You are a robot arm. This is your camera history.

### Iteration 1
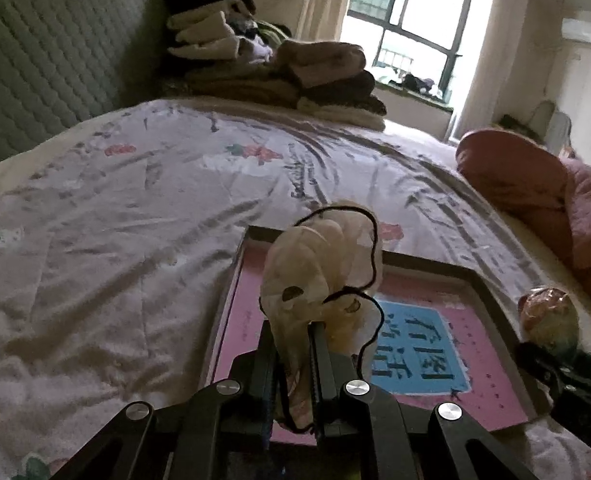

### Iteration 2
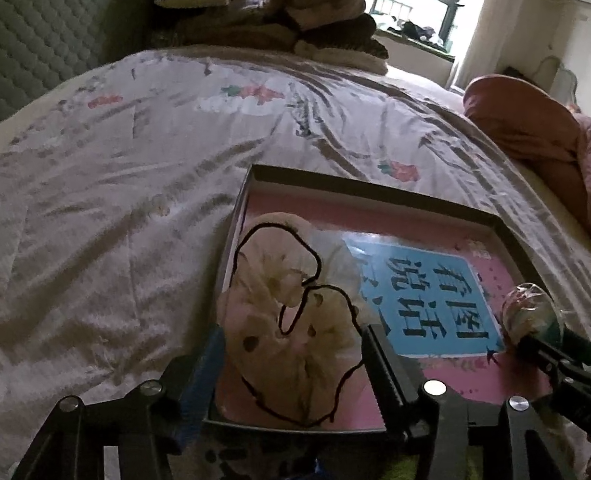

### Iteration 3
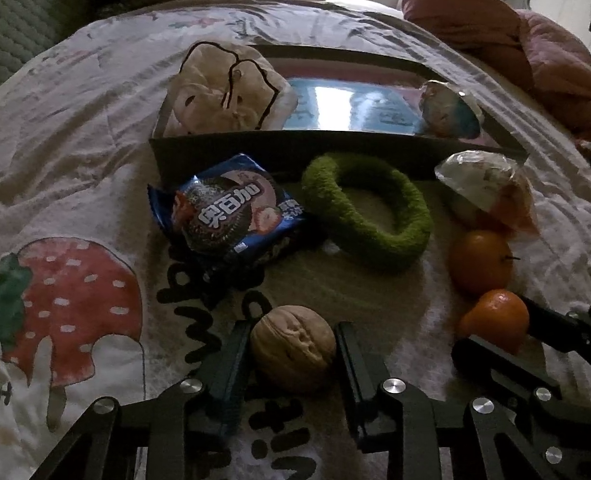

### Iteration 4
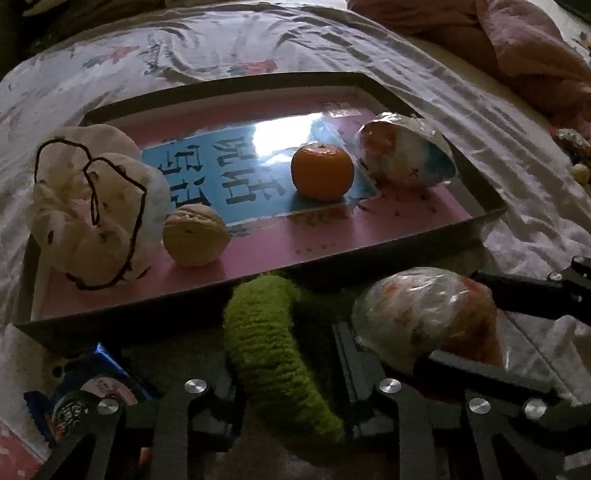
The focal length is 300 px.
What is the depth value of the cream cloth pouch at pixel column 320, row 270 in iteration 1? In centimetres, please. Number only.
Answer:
11.6
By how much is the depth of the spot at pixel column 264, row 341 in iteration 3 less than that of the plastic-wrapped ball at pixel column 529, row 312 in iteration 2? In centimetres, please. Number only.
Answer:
6.7
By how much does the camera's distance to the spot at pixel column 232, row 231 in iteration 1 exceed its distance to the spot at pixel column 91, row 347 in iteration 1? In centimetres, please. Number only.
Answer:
16.4
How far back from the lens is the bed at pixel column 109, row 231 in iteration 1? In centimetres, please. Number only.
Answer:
28.8
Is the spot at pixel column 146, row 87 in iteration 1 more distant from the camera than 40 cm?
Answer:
yes
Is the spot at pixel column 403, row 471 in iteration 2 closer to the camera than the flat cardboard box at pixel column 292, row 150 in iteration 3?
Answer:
yes
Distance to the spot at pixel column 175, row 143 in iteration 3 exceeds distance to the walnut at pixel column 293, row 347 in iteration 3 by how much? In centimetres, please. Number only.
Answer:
5.4
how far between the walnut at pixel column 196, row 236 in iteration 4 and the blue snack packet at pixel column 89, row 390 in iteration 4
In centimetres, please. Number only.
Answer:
8.8
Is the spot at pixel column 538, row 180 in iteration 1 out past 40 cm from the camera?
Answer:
yes
